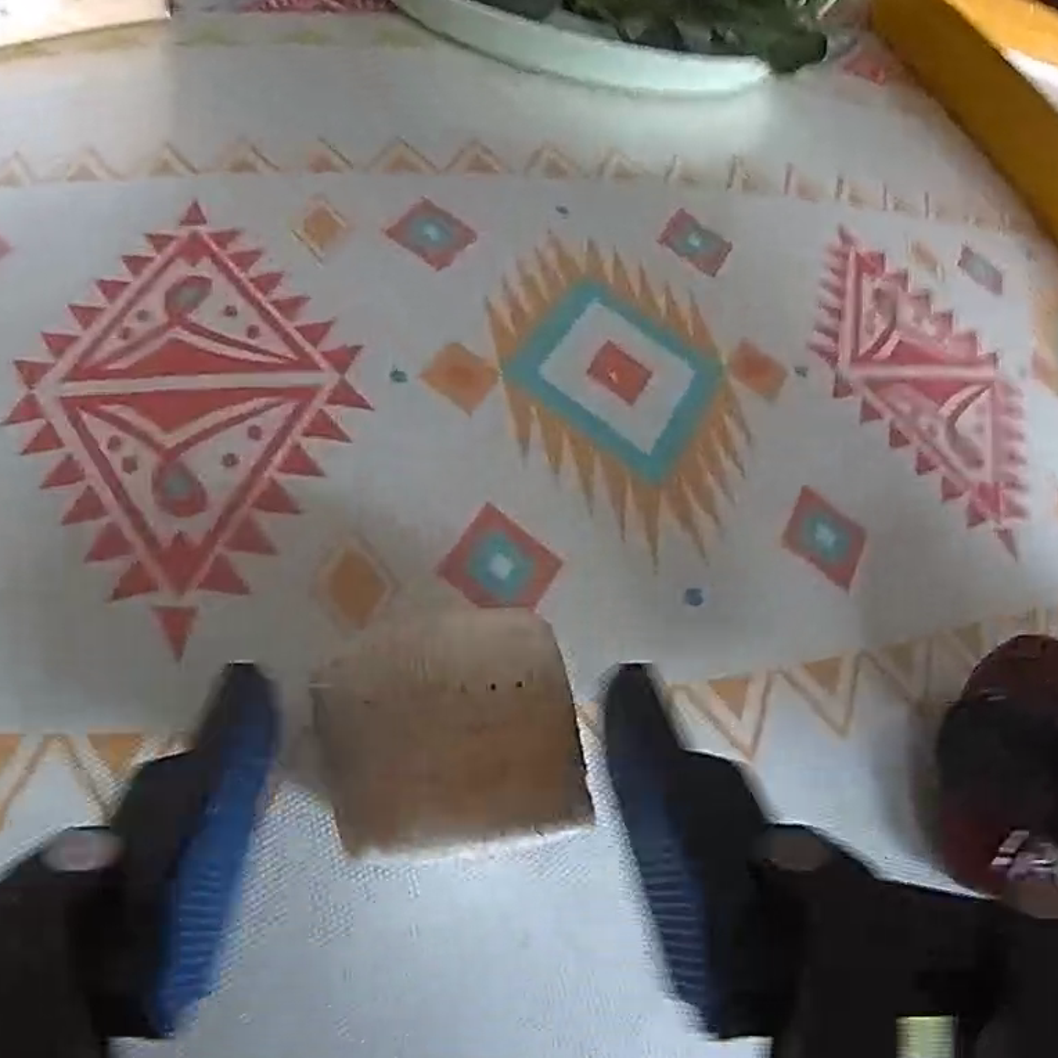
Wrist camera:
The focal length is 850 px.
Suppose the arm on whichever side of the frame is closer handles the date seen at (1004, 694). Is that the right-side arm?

yes

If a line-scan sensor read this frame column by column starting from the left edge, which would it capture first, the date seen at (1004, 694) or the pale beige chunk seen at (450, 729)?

the pale beige chunk

